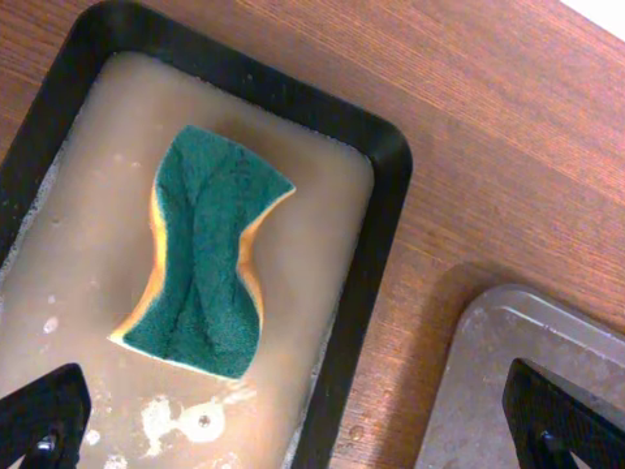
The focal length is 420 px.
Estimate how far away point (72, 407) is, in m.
0.088
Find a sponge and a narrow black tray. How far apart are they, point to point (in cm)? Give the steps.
Sponge: at (192, 325), depth: about 20.5 cm
Narrow black tray: at (117, 26), depth: about 21.9 cm
Difference in the image plane: about 15.8 cm
Depth difference = 21.9 - 20.5 = 1.4 cm
Straight-line distance = sqrt(difference in the image plane^2 + depth difference^2) = sqrt(15.8^2 + 1.4^2) = 15.9 cm
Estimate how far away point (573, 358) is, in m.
0.300
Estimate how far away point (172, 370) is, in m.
0.226
